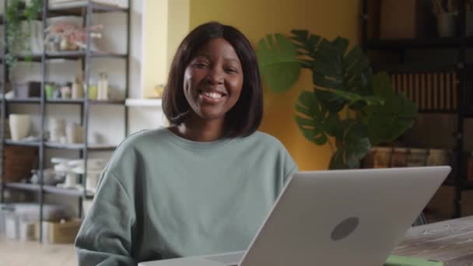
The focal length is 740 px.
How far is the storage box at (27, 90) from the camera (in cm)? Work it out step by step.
Opposite edges: (13, 89), (40, 88)
Physical size ≈ 22.9 cm
Apparent size = √((40 − 13)² + (89 − 88)²) = 27 px
Depth = focal length × physical size / apparent size = 740 × 22.9 / 27 = 627.6 cm
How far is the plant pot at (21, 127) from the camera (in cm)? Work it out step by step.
Opposite edges: (18, 114), (18, 140)
Physical size ≈ 22.5 cm
Apparent size = 140 − 114 = 26 px
Depth = focal length × physical size / apparent size = 740 × 22.5 / 26 = 640.4 cm
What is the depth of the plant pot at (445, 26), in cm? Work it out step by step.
Opposite edges: (446, 12), (446, 37)
Physical size ≈ 15.4 cm
Apparent size = 37 − 12 = 25 px
Depth = focal length × physical size / apparent size = 740 × 15.4 / 25 = 455.8 cm
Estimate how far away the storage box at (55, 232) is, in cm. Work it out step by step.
Opposite edges: (35, 229), (79, 229)
Physical size ≈ 33.9 cm
Apparent size = 79 − 35 = 44 px
Depth = focal length × physical size / apparent size = 740 × 33.9 / 44 = 570.1 cm
